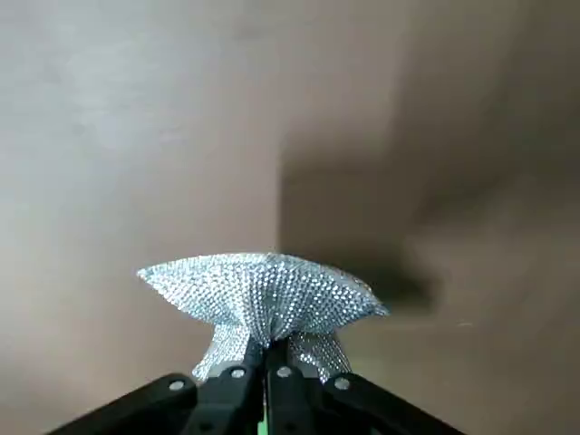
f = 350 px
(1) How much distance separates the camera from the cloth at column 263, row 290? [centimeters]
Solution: 12.9cm
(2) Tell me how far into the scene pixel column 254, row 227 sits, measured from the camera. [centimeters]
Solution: 18.0cm
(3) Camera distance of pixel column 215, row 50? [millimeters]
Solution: 126mm
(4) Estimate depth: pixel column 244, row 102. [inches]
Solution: 5.4in
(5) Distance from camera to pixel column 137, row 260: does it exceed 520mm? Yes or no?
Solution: no
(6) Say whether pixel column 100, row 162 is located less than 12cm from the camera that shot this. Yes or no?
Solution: no
